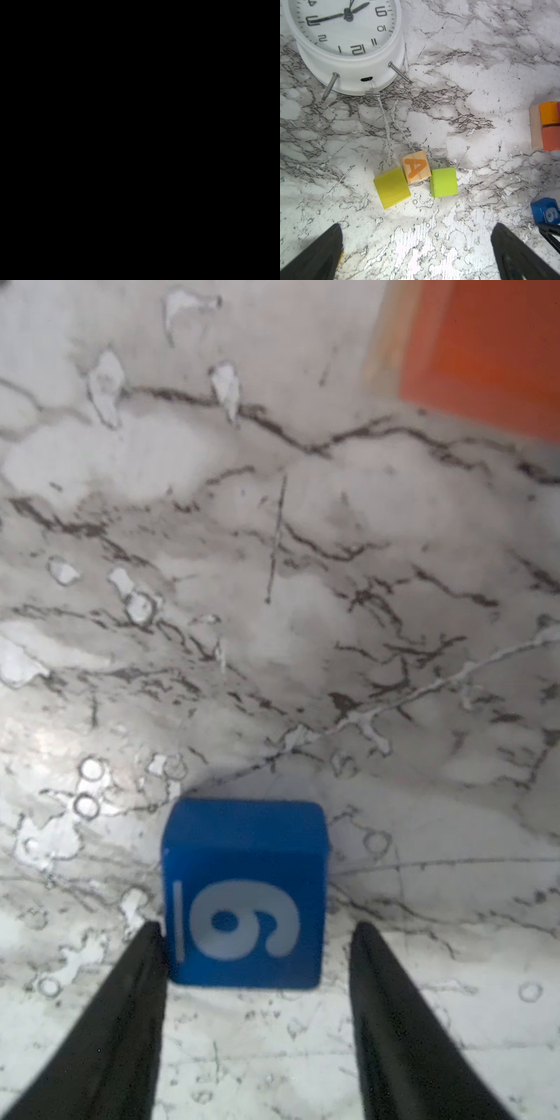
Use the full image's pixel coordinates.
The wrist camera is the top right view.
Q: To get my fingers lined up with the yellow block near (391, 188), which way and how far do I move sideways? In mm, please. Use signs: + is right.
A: -23
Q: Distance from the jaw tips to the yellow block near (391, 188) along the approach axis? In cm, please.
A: 6.1
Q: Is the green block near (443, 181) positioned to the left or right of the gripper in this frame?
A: right
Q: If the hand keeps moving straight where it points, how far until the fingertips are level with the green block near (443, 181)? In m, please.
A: 0.084
